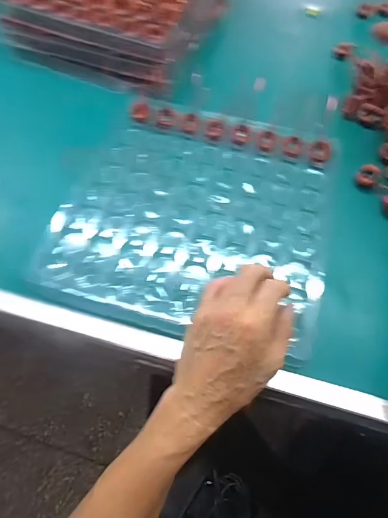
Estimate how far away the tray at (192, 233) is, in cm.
40.5
